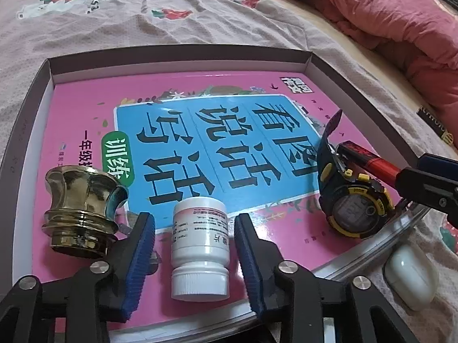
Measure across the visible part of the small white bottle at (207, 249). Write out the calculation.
True span ≈ 2.5 cm
Edges: (171, 249), (229, 249)
Span in pixels = 229 - 171 = 58 px
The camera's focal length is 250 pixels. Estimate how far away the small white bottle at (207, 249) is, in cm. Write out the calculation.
Depth = focal length * true span / span in pixels = 250 * 2.5 / 58 = 10.8 cm
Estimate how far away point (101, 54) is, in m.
0.208
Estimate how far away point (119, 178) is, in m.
0.150
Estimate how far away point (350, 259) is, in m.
0.127
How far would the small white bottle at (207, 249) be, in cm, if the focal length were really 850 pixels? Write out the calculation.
Depth = focal length * true span / span in pixels = 850 * 2.5 / 58 = 36.6 cm
